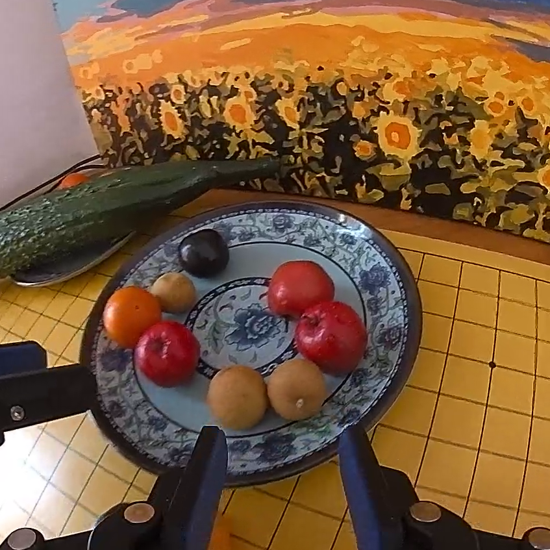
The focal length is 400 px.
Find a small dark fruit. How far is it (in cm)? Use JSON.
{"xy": [203, 254], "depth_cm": 21.5}
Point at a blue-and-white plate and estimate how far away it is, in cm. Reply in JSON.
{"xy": [152, 424], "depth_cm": 17.4}
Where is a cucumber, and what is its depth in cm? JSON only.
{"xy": [109, 204], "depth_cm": 22.8}
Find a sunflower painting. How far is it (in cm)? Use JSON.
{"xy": [528, 66], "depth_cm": 14.7}
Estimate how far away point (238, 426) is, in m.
0.159
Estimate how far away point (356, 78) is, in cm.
19.8
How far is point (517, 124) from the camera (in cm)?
17.5
